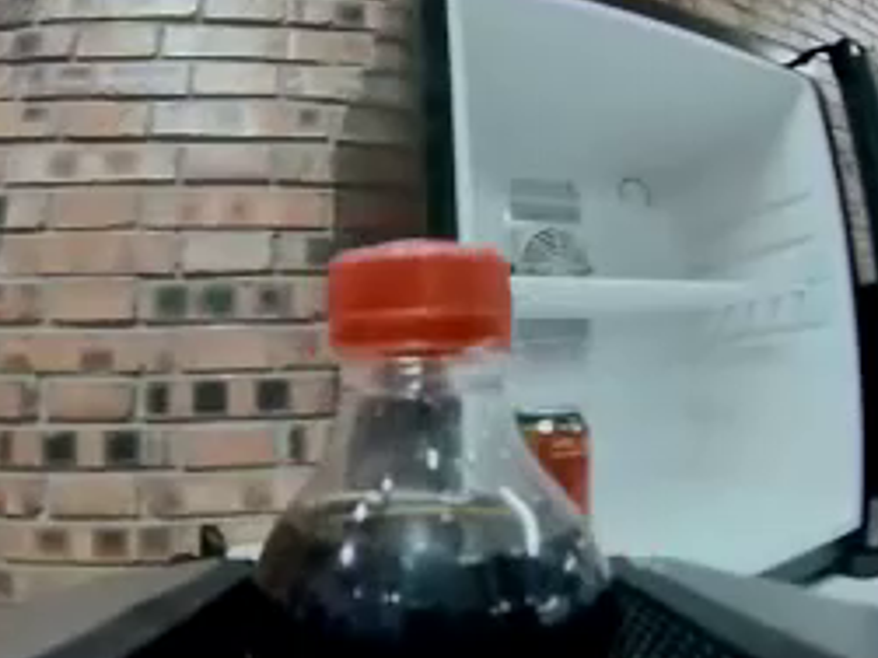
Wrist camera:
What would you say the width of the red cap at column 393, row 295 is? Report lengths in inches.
Roughly 0.7 in
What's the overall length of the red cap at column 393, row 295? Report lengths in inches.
Roughly 1.3 in
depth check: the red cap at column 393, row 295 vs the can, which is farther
The can
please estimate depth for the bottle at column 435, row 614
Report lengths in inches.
Roughly 3.0 in
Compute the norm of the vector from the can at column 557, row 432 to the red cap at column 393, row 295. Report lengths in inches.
Roughly 12.2 in
